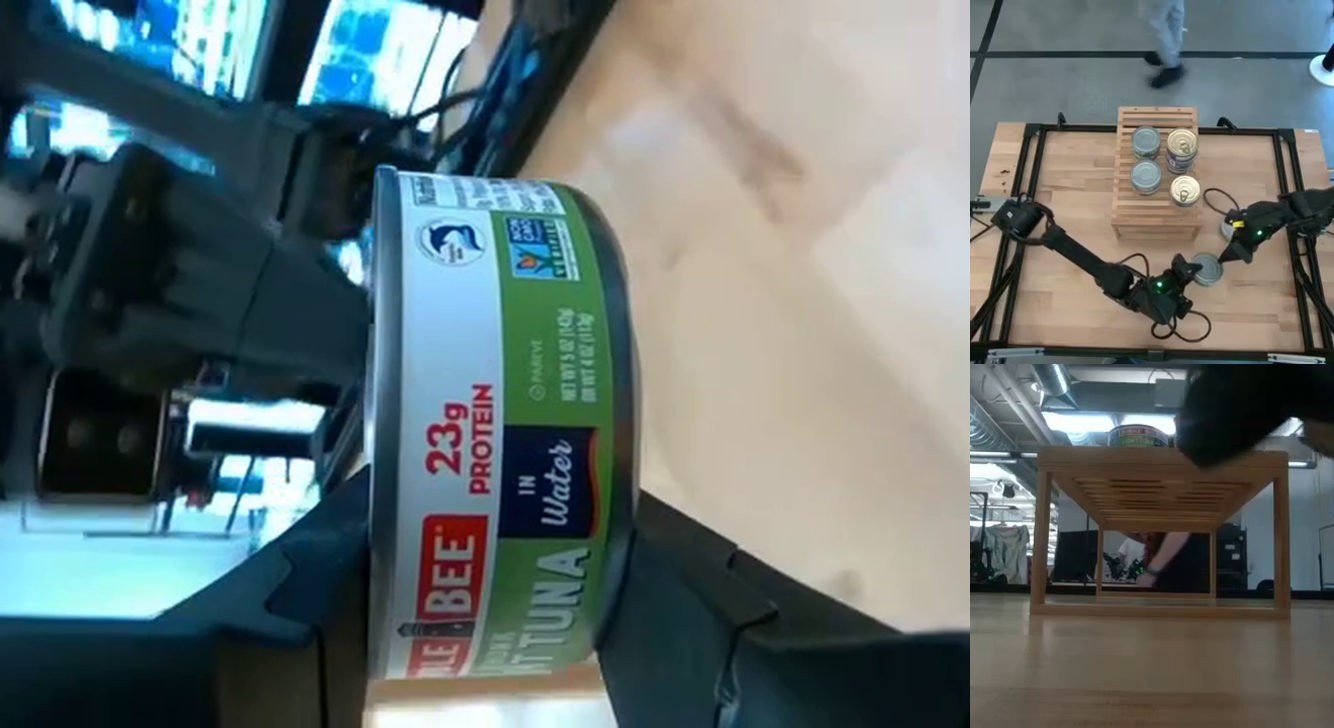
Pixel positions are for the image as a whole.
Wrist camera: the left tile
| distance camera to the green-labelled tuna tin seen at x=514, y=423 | 0.082 metres |
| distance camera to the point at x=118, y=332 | 0.153 metres |
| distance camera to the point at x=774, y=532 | 0.243 metres |
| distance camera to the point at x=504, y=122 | 0.425 metres |
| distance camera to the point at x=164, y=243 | 0.160 metres |
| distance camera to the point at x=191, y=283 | 0.163 metres |
